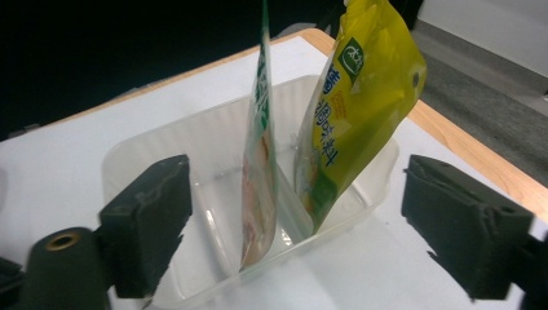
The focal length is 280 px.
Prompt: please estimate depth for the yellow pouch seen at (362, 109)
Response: Approximately 0.165 meters.

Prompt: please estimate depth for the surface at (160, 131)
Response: Approximately 0.264 meters.

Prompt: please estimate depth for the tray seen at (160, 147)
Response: Approximately 0.274 meters.

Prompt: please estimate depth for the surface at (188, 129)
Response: Approximately 0.276 meters.

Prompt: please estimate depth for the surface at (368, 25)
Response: Approximately 0.169 meters.

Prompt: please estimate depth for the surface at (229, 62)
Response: Approximately 0.482 meters.

